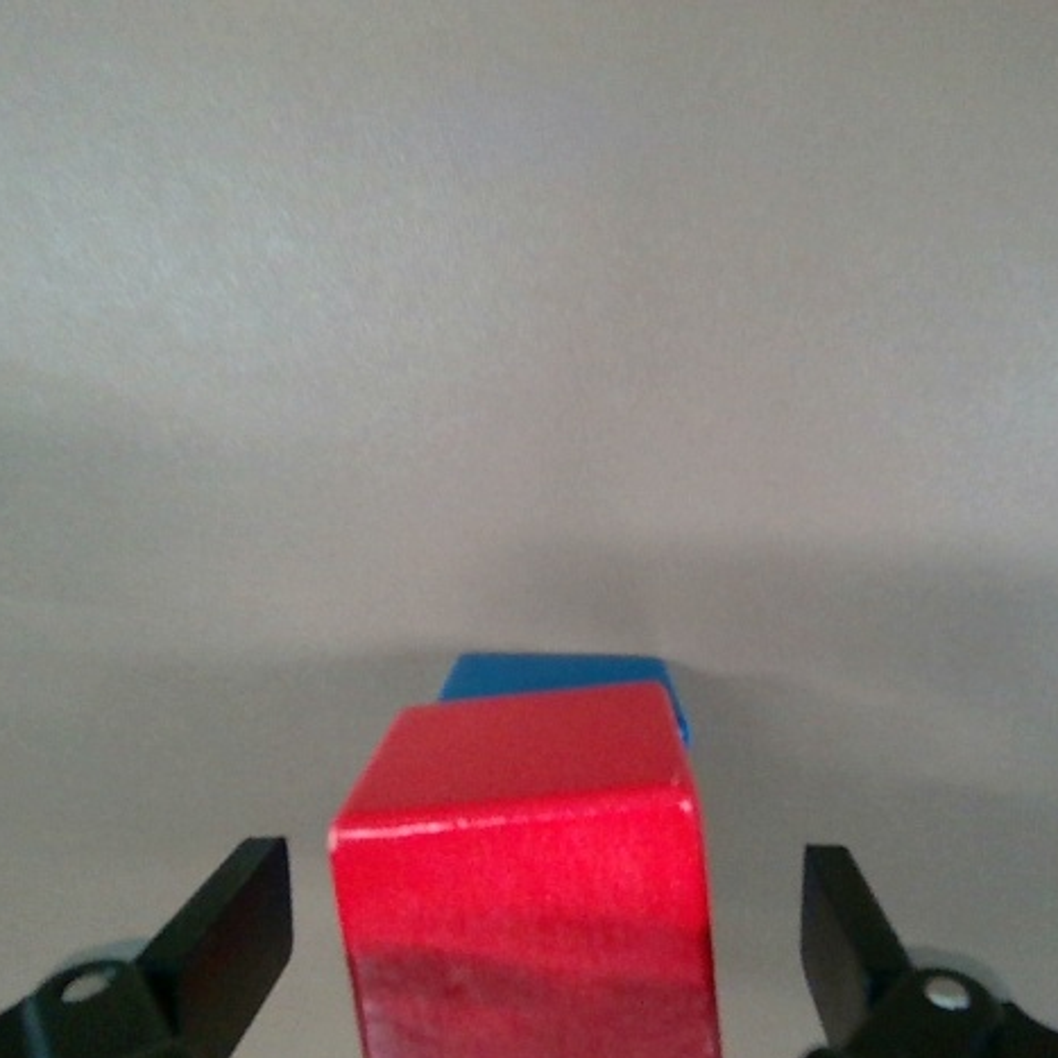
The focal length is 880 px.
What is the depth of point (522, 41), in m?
0.191
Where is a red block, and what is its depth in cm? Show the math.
Pixel: (519, 866)
Edges: (341, 915), (704, 882)
Span in pixels = √((704 − 341)² + (915 − 882)²) = 364 px
Real span ≈ 5.3 cm
Distance from the camera = focal length × real span ÷ span in pixels = 880 × 5.3 ÷ 364 = 12.8 cm
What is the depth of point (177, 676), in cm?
20.6
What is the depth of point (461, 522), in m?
0.203
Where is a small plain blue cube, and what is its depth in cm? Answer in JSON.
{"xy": [483, 673], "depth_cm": 19.4}
